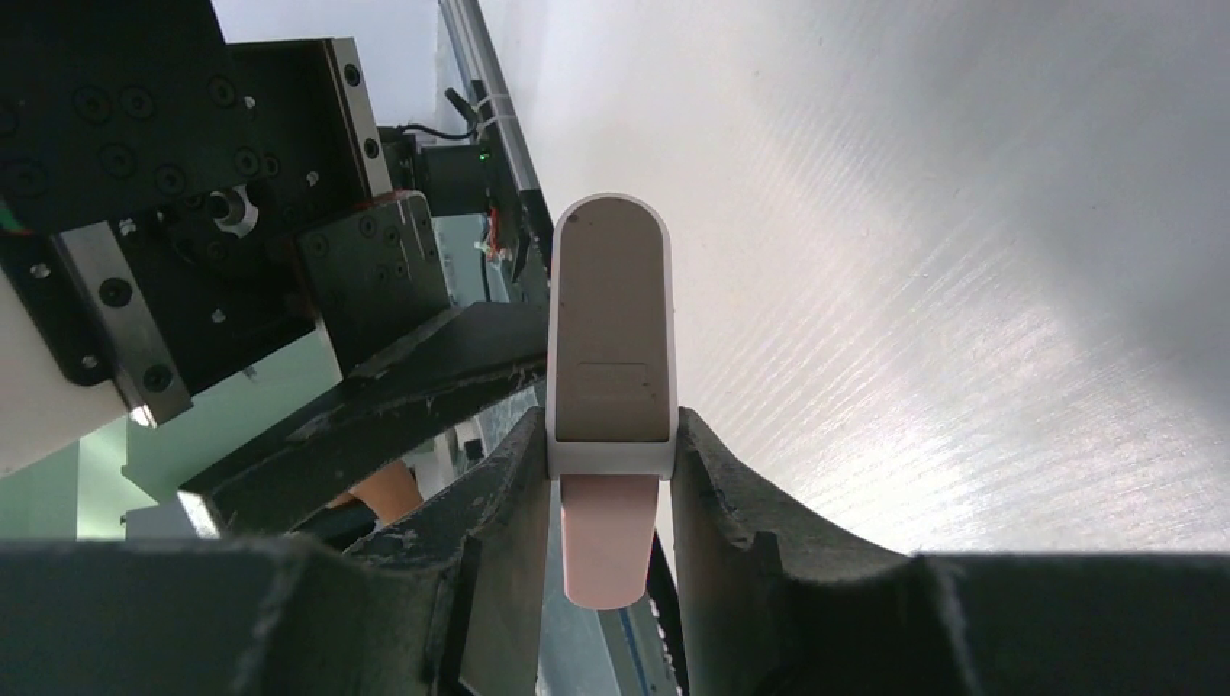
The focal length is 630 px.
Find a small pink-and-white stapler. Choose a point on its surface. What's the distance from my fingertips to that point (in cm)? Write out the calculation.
Where the fingertips would meet: pixel (612, 420), depth ≈ 14.9 cm
Small pink-and-white stapler: pixel (612, 406), depth ≈ 12.6 cm
Forward = object depth − fingertip depth = 12.6 − 14.9 = -2.3 cm
Right of the fingertips ≈ 0.0 cm
Down from the fingertips ≈ -0.5 cm
Distance = √(forward² + right² + down²) = √((-2.3)² + 0.0² + (-0.5)²) = 2.4 cm
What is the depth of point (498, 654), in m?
0.073
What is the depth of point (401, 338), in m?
0.188
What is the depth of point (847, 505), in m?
0.208
